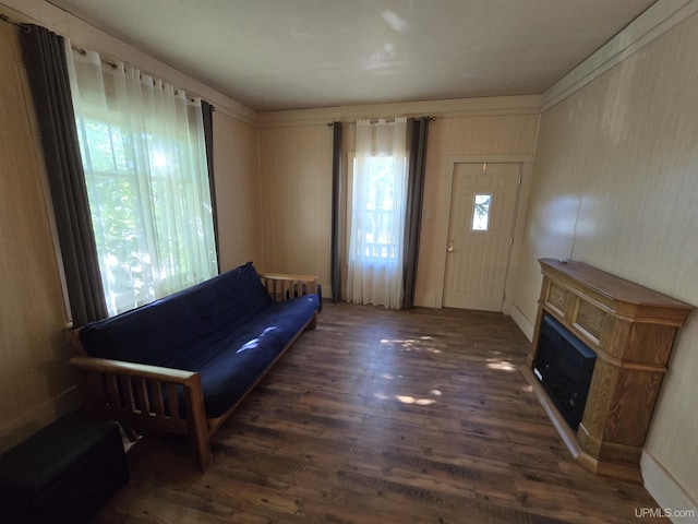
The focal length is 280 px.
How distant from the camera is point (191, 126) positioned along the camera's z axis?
9.32 feet

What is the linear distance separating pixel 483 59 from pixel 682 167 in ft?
5.50

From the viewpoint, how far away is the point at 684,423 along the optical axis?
1.38 m

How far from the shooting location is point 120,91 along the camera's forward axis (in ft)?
6.88

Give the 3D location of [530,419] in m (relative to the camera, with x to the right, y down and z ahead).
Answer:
(1.32, 1.15, 2.01)

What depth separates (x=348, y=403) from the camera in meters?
2.16

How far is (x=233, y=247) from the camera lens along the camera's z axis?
374 centimetres

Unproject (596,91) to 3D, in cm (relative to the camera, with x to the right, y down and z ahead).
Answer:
(204, -141, 229)

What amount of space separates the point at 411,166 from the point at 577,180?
5.84 feet

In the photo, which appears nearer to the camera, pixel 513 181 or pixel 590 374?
pixel 590 374

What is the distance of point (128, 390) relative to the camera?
5.37ft

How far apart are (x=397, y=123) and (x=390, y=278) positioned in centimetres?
209

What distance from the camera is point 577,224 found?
2.40 metres

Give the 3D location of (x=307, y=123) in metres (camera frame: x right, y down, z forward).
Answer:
(-0.60, -1.97, 3.95)

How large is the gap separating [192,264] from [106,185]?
41.1 inches

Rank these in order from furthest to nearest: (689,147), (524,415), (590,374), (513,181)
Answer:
(513,181), (524,415), (590,374), (689,147)

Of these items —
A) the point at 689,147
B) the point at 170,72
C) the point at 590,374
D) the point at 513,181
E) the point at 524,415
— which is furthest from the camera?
the point at 513,181

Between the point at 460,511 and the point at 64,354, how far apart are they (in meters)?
2.65

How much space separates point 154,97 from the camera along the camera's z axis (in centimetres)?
239

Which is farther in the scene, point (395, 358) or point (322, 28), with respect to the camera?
point (395, 358)

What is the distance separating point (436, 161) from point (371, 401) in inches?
120

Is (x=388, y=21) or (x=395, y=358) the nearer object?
(x=388, y=21)

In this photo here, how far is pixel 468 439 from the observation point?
184cm
